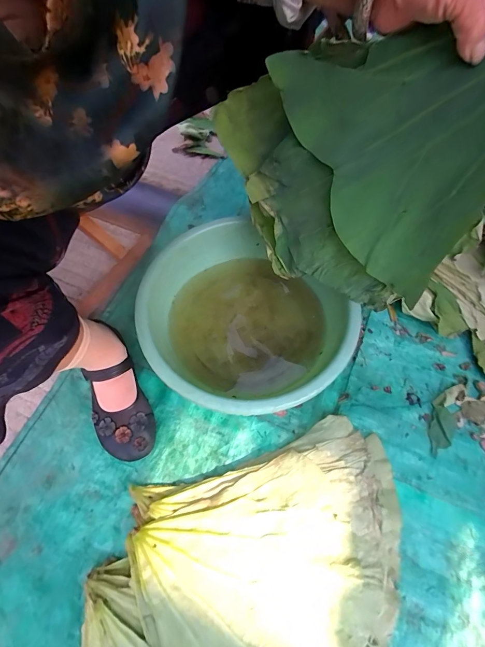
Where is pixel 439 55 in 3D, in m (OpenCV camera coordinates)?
(0.169, -0.229, 0.271)

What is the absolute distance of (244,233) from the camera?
597mm

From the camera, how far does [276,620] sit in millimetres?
373

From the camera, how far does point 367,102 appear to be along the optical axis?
318mm

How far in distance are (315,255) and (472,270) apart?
0.933 feet

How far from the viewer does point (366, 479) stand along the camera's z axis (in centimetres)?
46.4

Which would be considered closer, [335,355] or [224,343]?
[335,355]

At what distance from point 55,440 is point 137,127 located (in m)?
0.48

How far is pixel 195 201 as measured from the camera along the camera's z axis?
70.7cm

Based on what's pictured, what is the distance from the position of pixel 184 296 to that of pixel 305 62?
39.2 centimetres

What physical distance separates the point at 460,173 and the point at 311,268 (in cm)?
20.9

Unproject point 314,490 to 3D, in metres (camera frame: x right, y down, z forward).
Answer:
(0.100, 0.231, 0.440)

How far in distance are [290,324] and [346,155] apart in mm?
288

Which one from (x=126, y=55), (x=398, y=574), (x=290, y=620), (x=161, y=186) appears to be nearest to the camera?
(x=126, y=55)

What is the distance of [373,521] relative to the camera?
1.443 ft

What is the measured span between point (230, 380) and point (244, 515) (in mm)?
199

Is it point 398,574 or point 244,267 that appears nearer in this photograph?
point 398,574

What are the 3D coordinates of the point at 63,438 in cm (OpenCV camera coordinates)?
(-28.2, 18.2, 50.1)

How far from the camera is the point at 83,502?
46.4cm

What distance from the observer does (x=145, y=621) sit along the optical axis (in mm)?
377

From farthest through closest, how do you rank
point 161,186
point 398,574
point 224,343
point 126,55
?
point 161,186 > point 224,343 > point 398,574 > point 126,55

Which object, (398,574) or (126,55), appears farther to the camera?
(398,574)

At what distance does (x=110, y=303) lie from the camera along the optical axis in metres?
0.61
